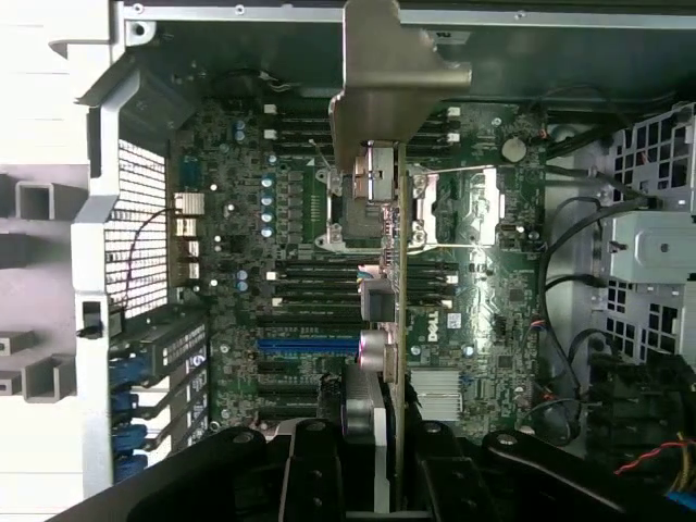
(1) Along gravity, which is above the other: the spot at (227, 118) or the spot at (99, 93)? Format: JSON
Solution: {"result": "spot at (99, 93)"}
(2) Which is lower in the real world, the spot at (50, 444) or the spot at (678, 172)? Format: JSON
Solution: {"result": "spot at (50, 444)"}
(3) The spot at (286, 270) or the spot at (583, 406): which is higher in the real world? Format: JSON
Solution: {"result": "spot at (583, 406)"}
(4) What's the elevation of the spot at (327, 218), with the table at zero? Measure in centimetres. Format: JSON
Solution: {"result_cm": 2.0}
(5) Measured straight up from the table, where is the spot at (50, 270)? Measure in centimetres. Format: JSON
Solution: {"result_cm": 0.0}
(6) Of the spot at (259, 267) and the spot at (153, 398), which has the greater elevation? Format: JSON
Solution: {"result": "spot at (153, 398)"}
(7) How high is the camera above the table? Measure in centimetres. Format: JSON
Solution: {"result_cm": 37.7}
